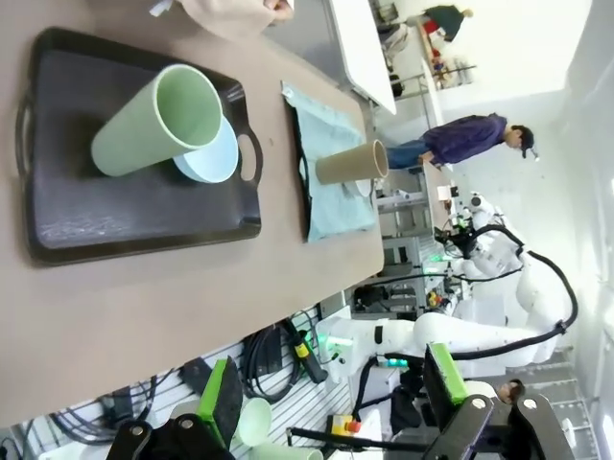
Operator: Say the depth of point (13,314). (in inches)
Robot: 10.3 in
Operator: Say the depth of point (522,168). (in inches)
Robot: 163.4 in
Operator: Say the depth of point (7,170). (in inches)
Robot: 10.4 in
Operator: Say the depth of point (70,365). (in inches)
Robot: 12.2 in
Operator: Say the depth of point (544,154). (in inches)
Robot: 153.8 in
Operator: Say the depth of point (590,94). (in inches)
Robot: 97.2 in
